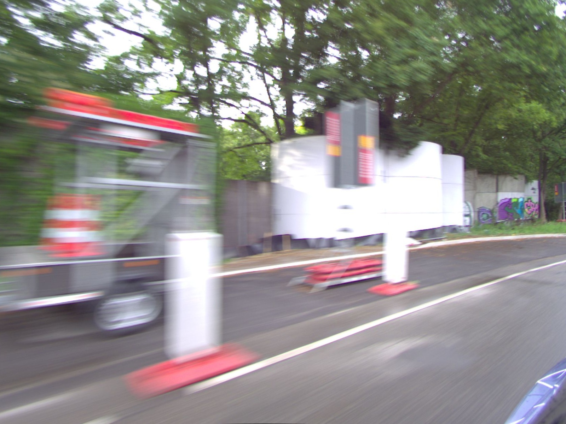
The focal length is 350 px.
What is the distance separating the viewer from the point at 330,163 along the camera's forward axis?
7749mm

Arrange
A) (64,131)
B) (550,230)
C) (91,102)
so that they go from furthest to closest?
(550,230)
(64,131)
(91,102)

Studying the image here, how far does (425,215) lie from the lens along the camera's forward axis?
1598 centimetres

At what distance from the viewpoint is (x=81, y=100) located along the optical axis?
12.1 ft

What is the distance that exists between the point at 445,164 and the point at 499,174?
13408 millimetres

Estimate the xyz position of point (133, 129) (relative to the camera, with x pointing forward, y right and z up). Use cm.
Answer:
(408, -178, 94)

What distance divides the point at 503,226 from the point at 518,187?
28.8ft

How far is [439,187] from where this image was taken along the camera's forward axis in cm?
1601

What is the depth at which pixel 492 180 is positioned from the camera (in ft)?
96.1

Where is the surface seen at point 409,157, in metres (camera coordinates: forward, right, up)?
(15.18, 5.35, 2.25)

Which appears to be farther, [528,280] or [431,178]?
[431,178]

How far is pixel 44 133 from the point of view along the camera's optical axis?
4726 millimetres

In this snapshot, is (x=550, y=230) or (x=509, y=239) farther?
(x=550, y=230)

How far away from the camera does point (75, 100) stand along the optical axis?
12.0 ft

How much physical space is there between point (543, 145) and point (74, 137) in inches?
1222

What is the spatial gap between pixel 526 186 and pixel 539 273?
3338 cm

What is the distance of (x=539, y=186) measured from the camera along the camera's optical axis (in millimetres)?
36634

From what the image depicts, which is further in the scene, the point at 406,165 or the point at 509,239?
the point at 509,239

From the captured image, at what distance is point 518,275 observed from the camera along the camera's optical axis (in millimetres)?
8122

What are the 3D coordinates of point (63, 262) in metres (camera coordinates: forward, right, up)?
(3.78, -2.43, -0.54)

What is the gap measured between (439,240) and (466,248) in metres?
1.50

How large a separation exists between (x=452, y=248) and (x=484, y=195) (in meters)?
19.7

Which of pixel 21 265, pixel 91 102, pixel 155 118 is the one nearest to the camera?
pixel 21 265
